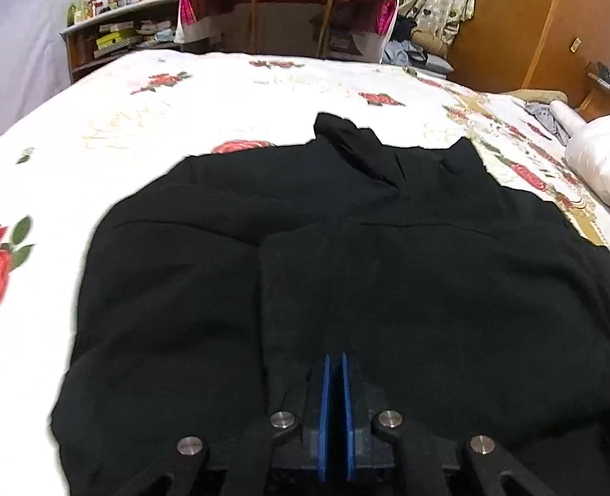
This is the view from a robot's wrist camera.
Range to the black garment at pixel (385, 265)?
Close to 0.142 m.
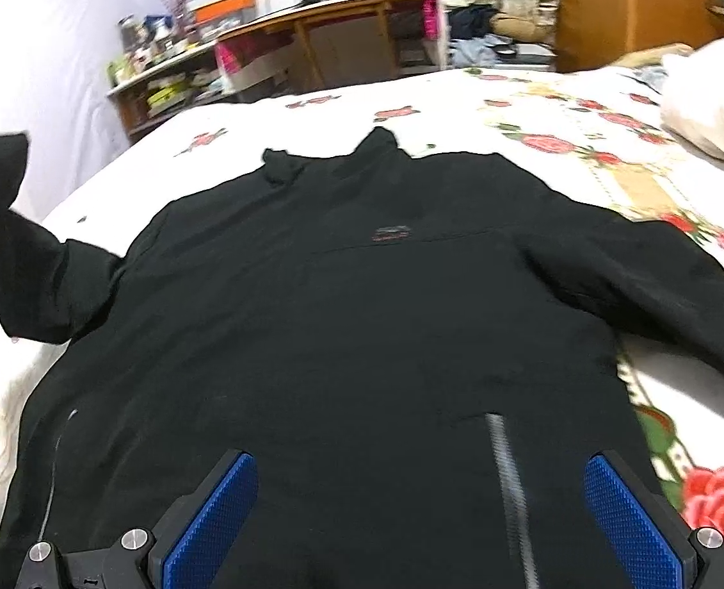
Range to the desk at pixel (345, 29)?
Close to 1.630 m.
